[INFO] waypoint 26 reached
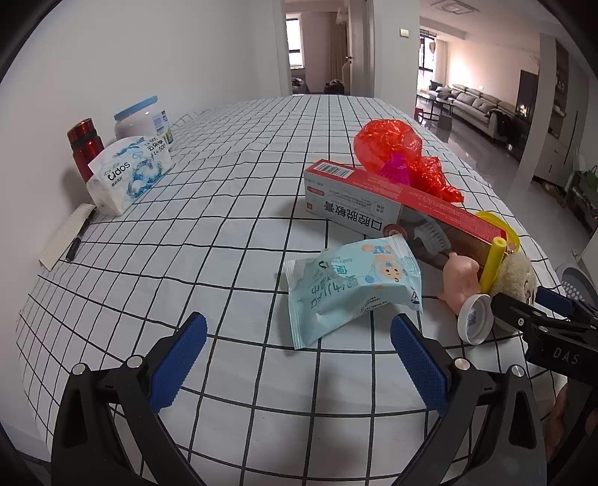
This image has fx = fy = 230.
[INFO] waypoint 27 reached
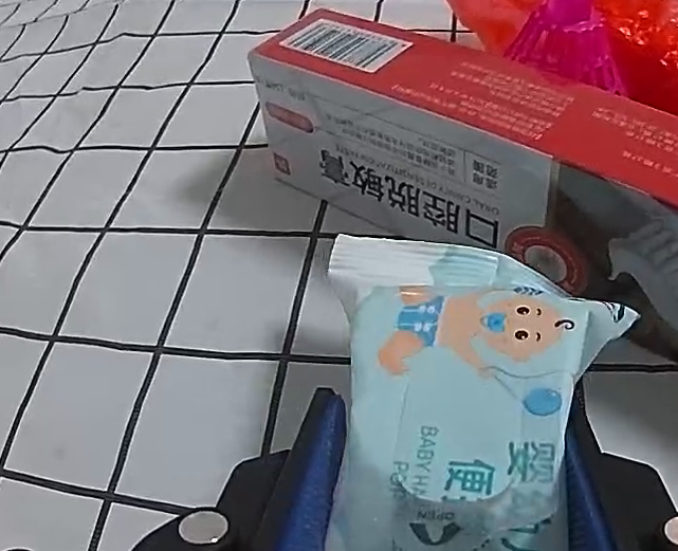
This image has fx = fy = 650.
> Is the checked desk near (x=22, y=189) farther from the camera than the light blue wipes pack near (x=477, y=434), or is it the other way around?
The checked desk
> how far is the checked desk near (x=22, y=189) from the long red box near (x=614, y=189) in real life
9.0 inches
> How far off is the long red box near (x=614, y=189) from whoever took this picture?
5.4 inches
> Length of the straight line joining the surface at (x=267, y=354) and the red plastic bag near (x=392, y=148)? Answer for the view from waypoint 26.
9.9 inches
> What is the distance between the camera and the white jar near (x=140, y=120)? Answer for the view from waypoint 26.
14.5 inches
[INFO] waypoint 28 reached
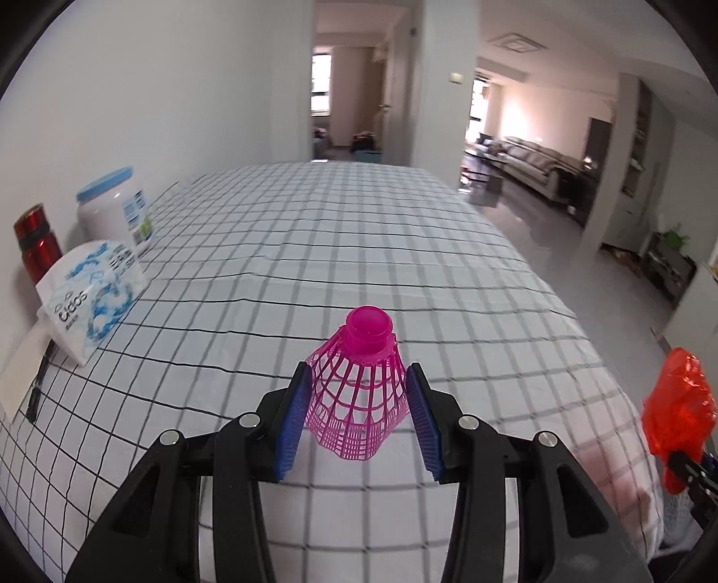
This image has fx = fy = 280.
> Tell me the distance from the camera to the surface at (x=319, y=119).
188.5 inches
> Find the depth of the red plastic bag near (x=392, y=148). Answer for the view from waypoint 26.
9.3 inches
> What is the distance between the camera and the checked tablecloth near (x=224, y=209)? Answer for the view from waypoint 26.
10.8 inches
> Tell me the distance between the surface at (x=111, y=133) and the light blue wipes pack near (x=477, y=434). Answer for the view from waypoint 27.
8.8 inches
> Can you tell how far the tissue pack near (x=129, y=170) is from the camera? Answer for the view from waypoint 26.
11.4 inches
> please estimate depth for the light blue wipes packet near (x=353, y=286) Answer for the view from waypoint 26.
5.4 inches
